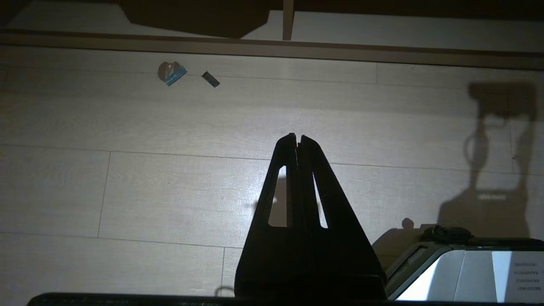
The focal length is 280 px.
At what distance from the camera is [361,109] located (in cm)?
65.2

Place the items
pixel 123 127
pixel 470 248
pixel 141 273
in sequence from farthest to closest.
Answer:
pixel 123 127, pixel 141 273, pixel 470 248

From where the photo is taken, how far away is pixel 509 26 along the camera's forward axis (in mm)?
595

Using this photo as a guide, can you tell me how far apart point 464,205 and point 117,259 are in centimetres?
78.7

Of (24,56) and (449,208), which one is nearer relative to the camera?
(449,208)

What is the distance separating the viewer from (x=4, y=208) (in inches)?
24.95

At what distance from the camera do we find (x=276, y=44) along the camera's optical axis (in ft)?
2.021

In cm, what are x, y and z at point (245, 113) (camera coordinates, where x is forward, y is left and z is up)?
(65.4, 6.4, 9.7)

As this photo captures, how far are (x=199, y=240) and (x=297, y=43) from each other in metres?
0.487

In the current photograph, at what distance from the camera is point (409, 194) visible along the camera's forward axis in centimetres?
62.2

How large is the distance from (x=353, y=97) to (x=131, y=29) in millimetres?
526

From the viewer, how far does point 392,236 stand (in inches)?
23.99

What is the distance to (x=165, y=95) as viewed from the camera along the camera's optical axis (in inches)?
26.11

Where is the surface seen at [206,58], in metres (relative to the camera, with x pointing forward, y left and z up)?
(0.674, 0.163, 0.236)

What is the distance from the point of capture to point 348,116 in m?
0.650

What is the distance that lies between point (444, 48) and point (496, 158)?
281 mm

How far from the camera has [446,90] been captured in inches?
25.76

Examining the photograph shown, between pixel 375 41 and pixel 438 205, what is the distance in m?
0.389

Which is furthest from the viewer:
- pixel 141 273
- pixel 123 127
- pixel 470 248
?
pixel 123 127

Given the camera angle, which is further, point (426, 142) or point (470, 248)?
point (426, 142)

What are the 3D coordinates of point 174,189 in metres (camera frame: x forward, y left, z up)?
(0.631, 0.225, -0.079)

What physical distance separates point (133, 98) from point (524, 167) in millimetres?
926

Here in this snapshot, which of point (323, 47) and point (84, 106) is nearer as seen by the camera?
point (323, 47)
